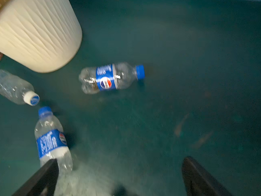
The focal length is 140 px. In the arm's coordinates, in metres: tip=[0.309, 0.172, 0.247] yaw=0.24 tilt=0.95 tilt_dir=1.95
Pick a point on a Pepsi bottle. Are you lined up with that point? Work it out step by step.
Pepsi bottle: pixel (110, 77)
Going straight down, the gripper lands at: (137, 166)
Offset right in the picture ≈ -0.047 m
Offset up in the picture ≈ 0.171 m
Picture right, in the arm's axes = (cos(yaw), sin(yaw)) = (cos(0.24), sin(0.24)) = (0.971, 0.238)
Picture up, in the arm's axes = (-sin(yaw), cos(yaw)) = (-0.238, 0.971)
Move = offset right × picture right + offset up × picture up = -0.047 × (0.971, 0.238) + 0.171 × (-0.238, 0.971) = (-0.086, 0.155) m
Goal = tip + move = (0.309, 0.172) + (-0.086, 0.155) = (0.223, 0.327) m
Distance to move = √((-0.086)² + 0.155²) = 0.177 m
Lined up (within 0.02 m)? 0.177 ≥ 0.02, so no
